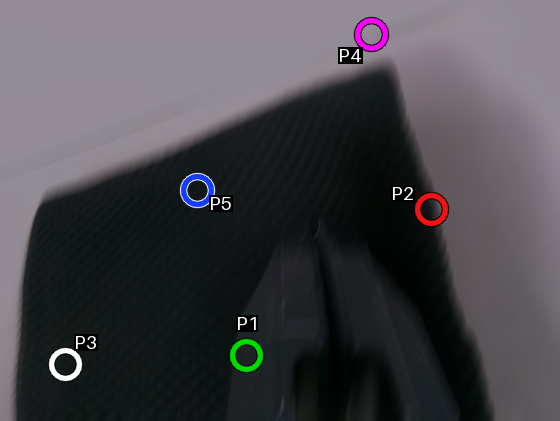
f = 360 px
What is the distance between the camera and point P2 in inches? From the lens, point P2 is about 3.3 inches away.
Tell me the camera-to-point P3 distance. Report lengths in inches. In camera coordinates, point P3 has a depth of 4.3 inches.
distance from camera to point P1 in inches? The camera sees point P1 at a depth of 2.3 inches.
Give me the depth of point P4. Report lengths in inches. Point P4 sits 4.9 inches from the camera.
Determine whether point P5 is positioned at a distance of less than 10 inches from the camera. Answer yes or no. yes
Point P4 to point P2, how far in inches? The distance separating point P4 and point P2 is roughly 2.8 inches.
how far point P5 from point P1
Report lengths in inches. Measured in 3D, the distance from point P5 to point P1 is 2.7 inches.
